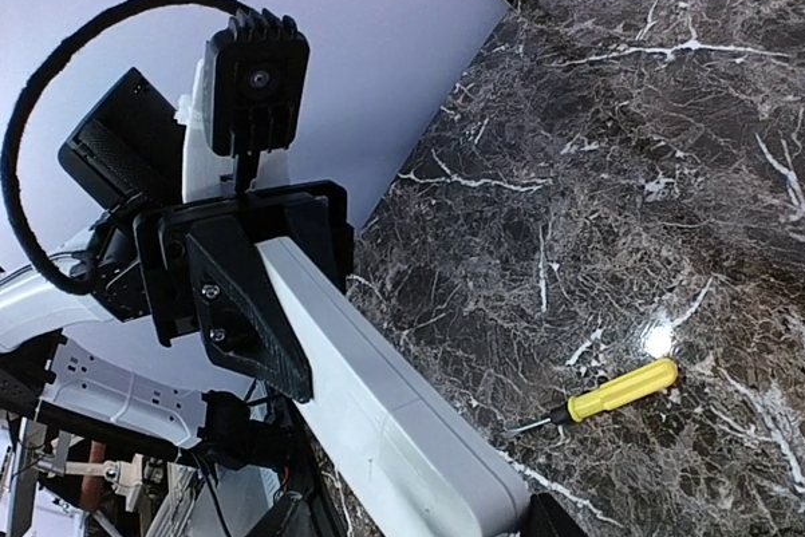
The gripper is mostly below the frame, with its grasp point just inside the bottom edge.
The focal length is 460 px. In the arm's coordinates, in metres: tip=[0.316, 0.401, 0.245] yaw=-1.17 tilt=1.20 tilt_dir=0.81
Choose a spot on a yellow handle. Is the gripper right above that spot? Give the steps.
Yellow handle: pixel (659, 375)
Where the gripper would land: (427, 517)
Error right in the image ≈ 0.002 m
Error up in the image ≈ 0.087 m
Image right, in the arm's axes = (cos(yaw), sin(yaw)) = (cos(-1.17), sin(-1.17)) = (0.390, -0.921)
Image up, in the arm's axes = (-sin(yaw), cos(yaw)) = (0.921, 0.390)
Move = error right × image right + error up × image up = 0.002 × (0.390, -0.921) + 0.087 × (0.921, 0.390) = (0.081, 0.032) m
New position = tip + move = (0.316, 0.401) + (0.081, 0.032) = (0.397, 0.433) m
Length of the move = √(0.081² + 0.032²) = 0.087 m
Lined up (within 0.02 m)? 0.087 ≥ 0.02, so no
